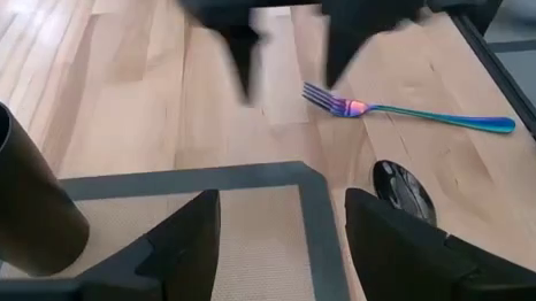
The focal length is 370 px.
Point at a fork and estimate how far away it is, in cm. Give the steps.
Location: (344, 107)
Edge pixels: (303, 96), (510, 132)
Span in the image = √((510 - 303)² + (132 - 96)²) = 210 px
True span ≈ 20.0 cm
Depth = focal length × true span / span in the image = 370 × 20.0 / 210 = 35.2 cm
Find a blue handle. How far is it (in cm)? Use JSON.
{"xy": [497, 124], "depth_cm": 35.4}
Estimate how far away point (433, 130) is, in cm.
35.9
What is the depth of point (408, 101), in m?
0.384
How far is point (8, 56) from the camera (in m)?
0.474
